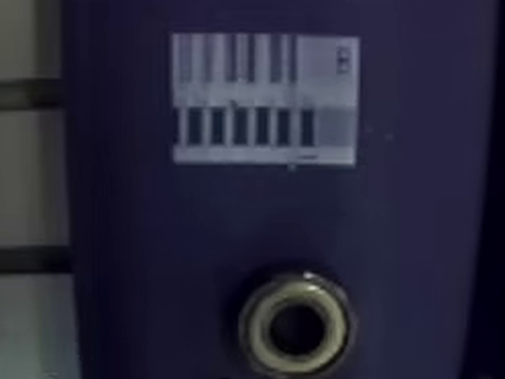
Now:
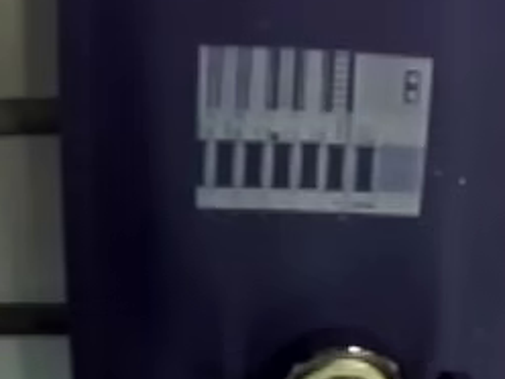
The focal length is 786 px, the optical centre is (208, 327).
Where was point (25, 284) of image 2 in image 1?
[38, 229]
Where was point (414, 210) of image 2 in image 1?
[350, 161]
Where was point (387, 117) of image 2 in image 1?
[324, 85]
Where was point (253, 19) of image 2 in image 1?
[217, 9]
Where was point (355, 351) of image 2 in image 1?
[308, 276]
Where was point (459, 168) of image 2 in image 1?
[385, 125]
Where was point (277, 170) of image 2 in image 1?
[237, 130]
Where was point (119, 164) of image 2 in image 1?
[111, 128]
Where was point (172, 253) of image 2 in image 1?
[155, 200]
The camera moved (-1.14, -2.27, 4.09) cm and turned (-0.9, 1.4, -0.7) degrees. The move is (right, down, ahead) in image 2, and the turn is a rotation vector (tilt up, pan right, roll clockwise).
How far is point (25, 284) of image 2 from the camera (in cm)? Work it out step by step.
In image 1: (38, 229)
Lens distortion: small
With the camera's turn undone = (38, 229) rotated by (0.9, -1.4, 0.7) degrees = (19, 214)
Shift in y = 214 - 284 = -70 px
Pixels from centre = 214 - 327 = -113 px
Depth = (focal length × move down - pixels from centre × move ahead) / shift = (786 × (-2.27) - (-113) × 4.09) / (-70) = (-1784.22 - (-462.17)) / (-70) = -1322.05 / (-70) = 18.9 cm
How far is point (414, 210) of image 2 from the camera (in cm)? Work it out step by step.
In image 1: (350, 161)
Lens distortion: too large to triangulate
Depth by eye ≈ 17.0 cm
